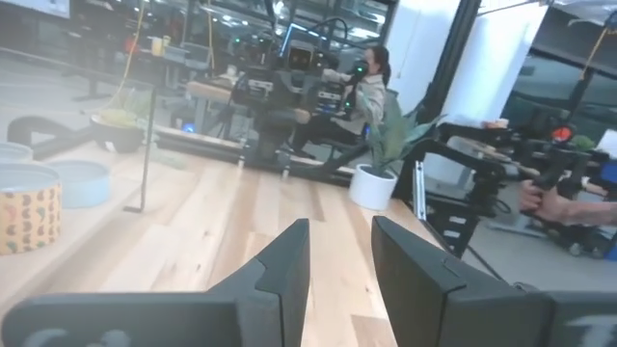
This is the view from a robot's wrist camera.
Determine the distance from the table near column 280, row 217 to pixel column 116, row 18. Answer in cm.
Straight-line distance, the table near column 280, row 217 to pixel column 116, row 18: 411.9 centimetres.
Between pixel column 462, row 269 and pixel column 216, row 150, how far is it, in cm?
Pixel column 216, row 150 and pixel column 462, row 269 sit about 74.4 centimetres from each other.
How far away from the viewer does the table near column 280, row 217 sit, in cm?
The table near column 280, row 217 has a depth from the camera of 55.1 centimetres.
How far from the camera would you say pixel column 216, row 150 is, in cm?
In camera coordinates, pixel column 216, row 150 has a depth of 75.9 centimetres.
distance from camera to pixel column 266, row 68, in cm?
Seen from the camera, pixel column 266, row 68 lies at a depth of 57.6 centimetres.
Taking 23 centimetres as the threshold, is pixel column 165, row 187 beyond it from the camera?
yep
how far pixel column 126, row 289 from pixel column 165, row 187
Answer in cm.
Between pixel column 126, row 289 and pixel column 165, row 187, the distance is 25.9 centimetres.
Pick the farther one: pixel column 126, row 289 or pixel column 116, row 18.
Of pixel column 126, row 289 and pixel column 116, row 18, the more distant from the viewpoint is pixel column 116, row 18.
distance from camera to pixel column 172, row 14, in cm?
By my estimate, pixel column 172, row 14 is 353.9 centimetres from the camera.
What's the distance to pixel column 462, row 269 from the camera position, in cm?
The distance from the camera to pixel column 462, row 269 is 6.8 centimetres.
